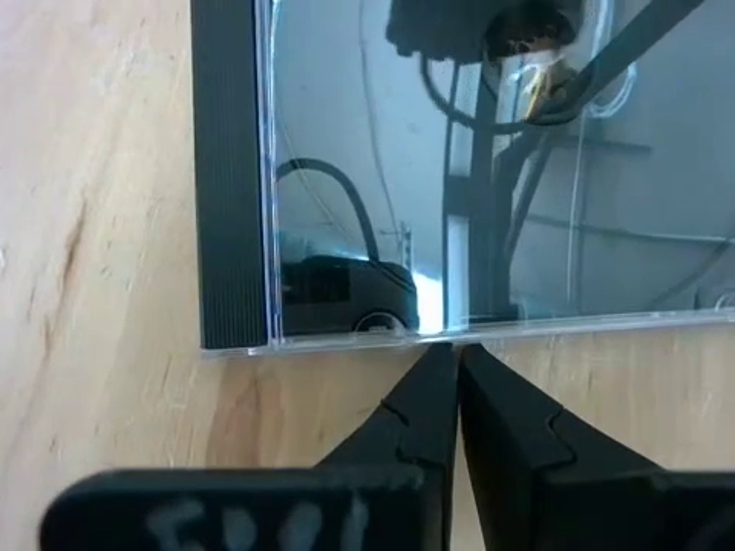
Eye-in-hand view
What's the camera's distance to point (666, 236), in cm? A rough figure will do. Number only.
11
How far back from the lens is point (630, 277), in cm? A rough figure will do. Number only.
11
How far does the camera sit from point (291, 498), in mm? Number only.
35
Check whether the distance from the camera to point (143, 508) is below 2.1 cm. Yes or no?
No.
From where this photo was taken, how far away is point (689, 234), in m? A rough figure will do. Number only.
0.11
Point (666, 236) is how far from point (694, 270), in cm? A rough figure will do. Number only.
1
